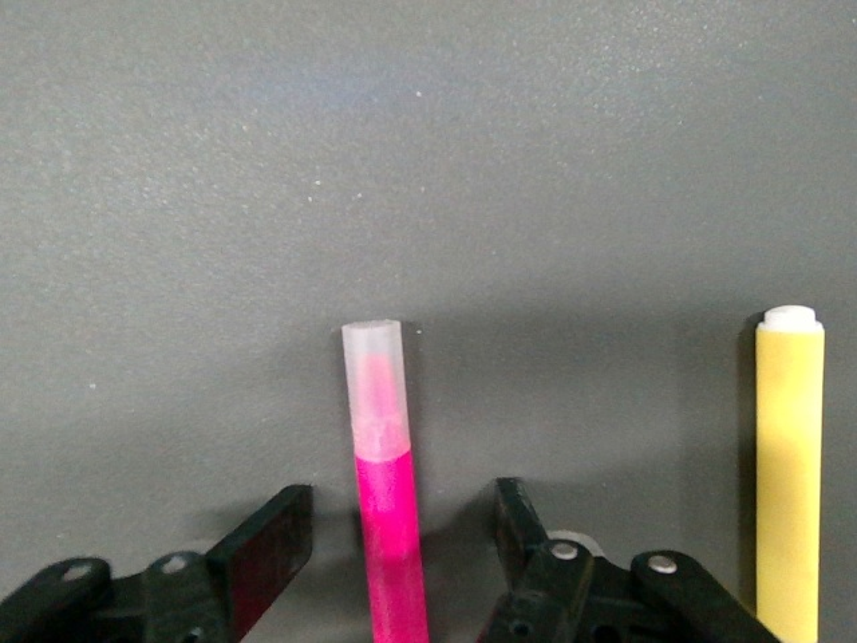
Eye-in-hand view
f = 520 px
Question: which direction should the robot hand go, and how much, to face the pink marker straight on
Use inches.
Answer: left: 0.1 inches, then up: 0.8 inches

